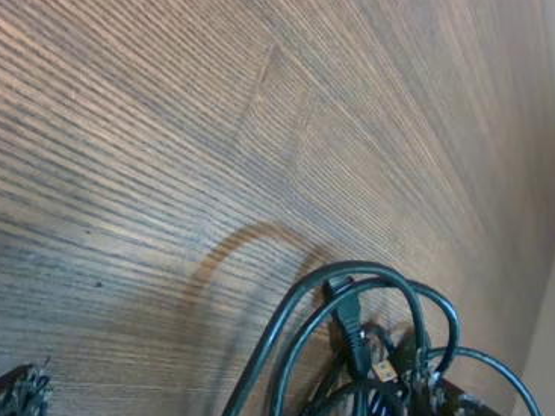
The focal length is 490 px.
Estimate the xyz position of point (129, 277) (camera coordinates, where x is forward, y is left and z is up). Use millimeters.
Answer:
(151, 47, -22)

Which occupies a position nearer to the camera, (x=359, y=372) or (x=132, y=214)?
(x=132, y=214)

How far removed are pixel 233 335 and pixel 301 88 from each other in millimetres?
106

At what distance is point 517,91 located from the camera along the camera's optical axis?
503 millimetres

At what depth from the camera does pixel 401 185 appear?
1.022 feet

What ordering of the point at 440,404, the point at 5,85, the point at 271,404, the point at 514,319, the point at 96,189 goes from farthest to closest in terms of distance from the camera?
1. the point at 514,319
2. the point at 271,404
3. the point at 96,189
4. the point at 5,85
5. the point at 440,404

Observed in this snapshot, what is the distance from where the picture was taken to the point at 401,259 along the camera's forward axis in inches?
13.15

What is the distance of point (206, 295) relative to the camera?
0.596 feet

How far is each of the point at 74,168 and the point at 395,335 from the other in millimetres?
277

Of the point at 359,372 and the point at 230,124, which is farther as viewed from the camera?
the point at 359,372

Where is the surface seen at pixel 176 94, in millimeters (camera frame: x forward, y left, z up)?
(154, 32, 36)

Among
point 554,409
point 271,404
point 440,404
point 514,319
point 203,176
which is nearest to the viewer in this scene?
point 440,404

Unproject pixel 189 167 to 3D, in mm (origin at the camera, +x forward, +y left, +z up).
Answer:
(164, 30, 14)

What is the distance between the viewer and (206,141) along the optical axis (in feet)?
0.55

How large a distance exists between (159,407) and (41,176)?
9.6 cm

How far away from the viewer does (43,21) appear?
0.12m

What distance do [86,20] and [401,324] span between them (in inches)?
11.70

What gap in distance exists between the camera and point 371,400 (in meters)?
0.28

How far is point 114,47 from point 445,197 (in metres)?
0.31

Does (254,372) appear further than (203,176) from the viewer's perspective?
Yes

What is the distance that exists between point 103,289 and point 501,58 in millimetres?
408

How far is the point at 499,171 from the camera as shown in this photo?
50.3cm

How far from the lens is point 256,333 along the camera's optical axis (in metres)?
0.21
